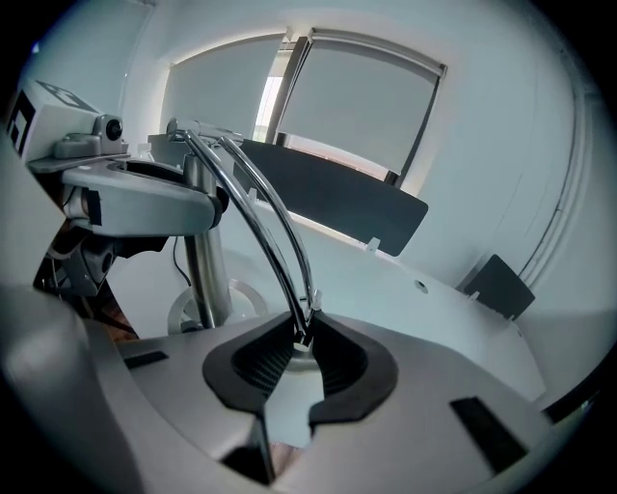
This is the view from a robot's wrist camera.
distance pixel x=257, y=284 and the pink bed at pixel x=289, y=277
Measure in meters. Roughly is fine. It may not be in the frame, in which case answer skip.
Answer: skip
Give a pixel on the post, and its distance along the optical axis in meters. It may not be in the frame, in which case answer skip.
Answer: x=204, y=275, 0.12 meters
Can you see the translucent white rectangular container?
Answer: No
